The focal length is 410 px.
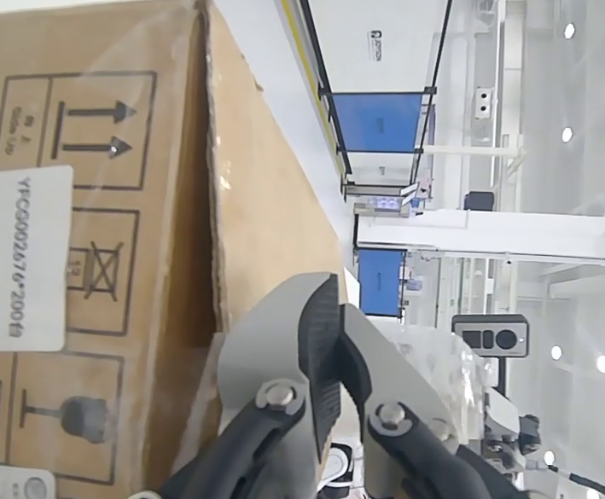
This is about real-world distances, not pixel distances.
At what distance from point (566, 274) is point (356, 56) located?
176.86 inches

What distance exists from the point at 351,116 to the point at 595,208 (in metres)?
3.429

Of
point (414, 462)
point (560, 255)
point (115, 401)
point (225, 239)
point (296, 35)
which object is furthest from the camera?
point (560, 255)

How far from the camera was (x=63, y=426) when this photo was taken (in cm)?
10.3

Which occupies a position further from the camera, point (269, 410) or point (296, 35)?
point (296, 35)

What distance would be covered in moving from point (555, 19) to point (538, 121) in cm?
147.9

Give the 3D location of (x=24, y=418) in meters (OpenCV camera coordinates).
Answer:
(-0.074, 0.044, 0.106)

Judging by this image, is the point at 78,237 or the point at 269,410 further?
the point at 78,237

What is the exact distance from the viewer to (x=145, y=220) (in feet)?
0.367

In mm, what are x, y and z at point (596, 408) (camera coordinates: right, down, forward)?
(3832, 2040, 4717)

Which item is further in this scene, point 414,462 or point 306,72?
point 306,72

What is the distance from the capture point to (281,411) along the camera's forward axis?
8.5 centimetres

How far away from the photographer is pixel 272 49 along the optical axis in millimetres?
2881

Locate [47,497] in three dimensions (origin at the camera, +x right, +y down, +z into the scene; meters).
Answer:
(-0.067, 0.064, 0.100)

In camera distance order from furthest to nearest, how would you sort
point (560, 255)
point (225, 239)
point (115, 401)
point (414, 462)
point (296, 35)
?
point (560, 255), point (296, 35), point (225, 239), point (115, 401), point (414, 462)

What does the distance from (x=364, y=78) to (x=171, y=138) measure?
13.423 feet

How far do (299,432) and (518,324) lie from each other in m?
0.306

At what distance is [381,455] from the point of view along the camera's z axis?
0.080m

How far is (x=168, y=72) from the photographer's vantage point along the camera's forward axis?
12.0 cm

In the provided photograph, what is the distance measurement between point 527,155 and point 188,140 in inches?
279.05

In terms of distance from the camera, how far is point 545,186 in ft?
19.745

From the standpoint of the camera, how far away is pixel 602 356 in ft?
15.826

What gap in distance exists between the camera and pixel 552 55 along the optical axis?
601.0cm
